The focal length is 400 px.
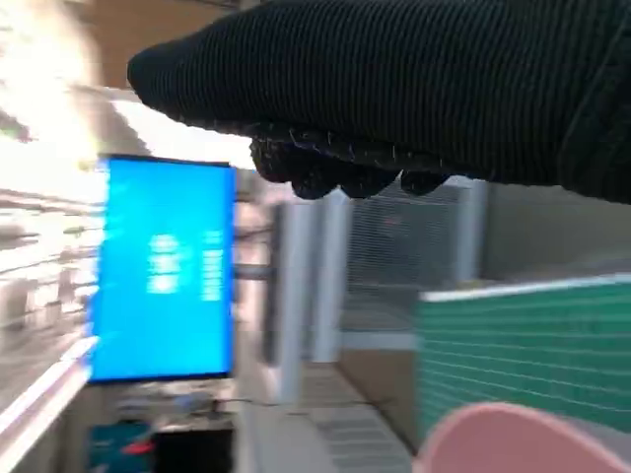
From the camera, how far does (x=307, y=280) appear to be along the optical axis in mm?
628

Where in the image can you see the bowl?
(513,438)

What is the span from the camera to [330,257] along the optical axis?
629mm

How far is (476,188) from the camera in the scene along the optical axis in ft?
2.400
